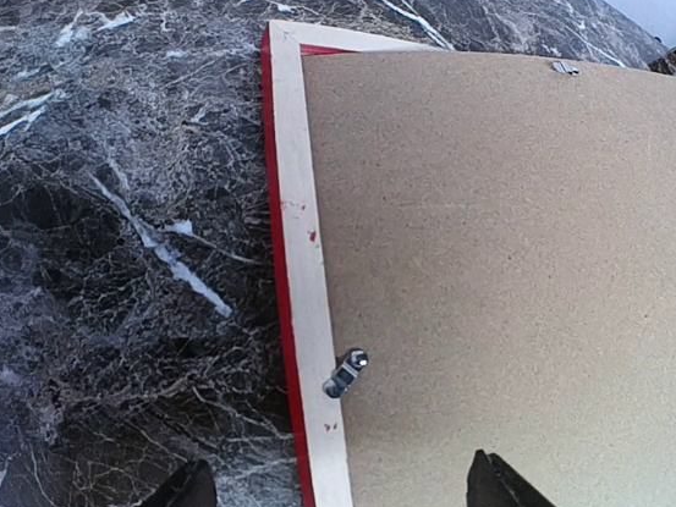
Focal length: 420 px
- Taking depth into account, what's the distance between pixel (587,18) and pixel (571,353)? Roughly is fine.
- 42 centimetres
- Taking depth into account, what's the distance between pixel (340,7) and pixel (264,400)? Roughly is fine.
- 23 centimetres
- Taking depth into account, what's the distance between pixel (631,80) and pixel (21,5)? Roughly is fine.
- 39 centimetres
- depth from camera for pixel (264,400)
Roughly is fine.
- 16 centimetres
